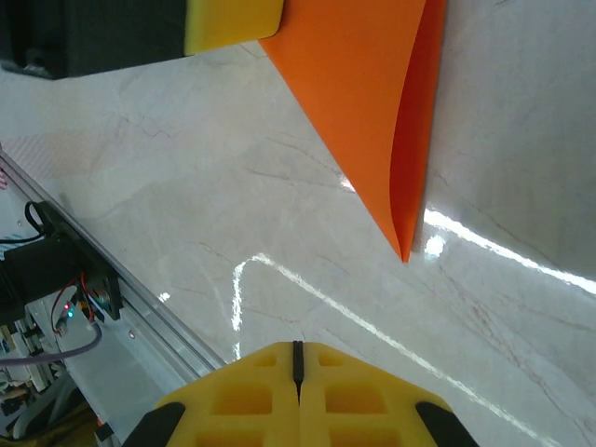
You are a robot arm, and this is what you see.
Give me the depth of the surface at column 199, row 120. I need it in metres. Round it. Number only.
0.19
In terms of distance from the camera, by what margin does the surface at column 107, row 376 exceed the surface at column 447, row 117 in metres? Round it. Number only.
0.48
What distance is the surface at column 437, row 161 from the camera at in metres? Round it. Number only.
0.11
does the surface at column 430, row 340 sit closer to the lens than the surface at column 388, row 399 does
(yes/no)
no
How far is the surface at column 455, row 276 to the surface at column 447, row 117 in metres? Round it. Number only.
0.05
i need the depth for the surface at column 455, row 276
I need it in metres. Round it. Number only.
0.12
